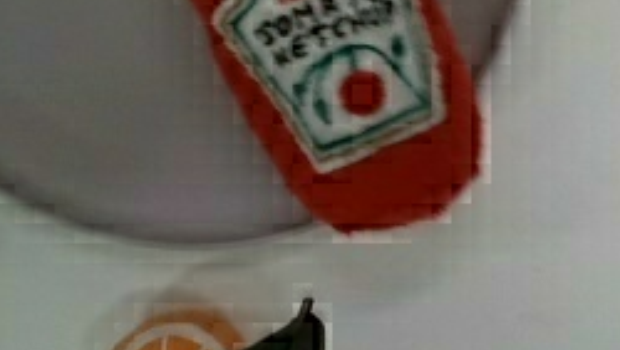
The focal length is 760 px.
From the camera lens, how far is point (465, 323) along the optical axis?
27.3cm

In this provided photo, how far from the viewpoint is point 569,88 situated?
0.290 meters

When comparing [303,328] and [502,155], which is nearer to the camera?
[303,328]

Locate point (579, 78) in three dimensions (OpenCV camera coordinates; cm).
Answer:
(10.4, -3.7, 29.1)

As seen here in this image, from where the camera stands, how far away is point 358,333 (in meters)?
0.276

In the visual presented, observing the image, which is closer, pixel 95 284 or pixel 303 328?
pixel 303 328

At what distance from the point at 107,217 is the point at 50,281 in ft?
0.102

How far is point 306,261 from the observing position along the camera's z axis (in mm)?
284

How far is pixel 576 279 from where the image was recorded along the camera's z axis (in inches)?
10.84

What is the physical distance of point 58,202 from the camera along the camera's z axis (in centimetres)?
28.8

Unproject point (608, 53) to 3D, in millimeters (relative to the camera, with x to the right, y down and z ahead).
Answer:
(116, -47, 292)

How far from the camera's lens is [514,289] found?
27.5 centimetres

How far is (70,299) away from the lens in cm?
28.3

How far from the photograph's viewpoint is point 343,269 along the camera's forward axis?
0.925 feet

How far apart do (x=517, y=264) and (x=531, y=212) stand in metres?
0.020

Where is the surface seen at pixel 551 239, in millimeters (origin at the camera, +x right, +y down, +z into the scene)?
(89, 24, 278)

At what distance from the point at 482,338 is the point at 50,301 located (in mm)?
157

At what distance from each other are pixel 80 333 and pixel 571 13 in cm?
22.1

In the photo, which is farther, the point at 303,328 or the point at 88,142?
the point at 88,142

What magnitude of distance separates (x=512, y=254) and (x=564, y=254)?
1.9 centimetres
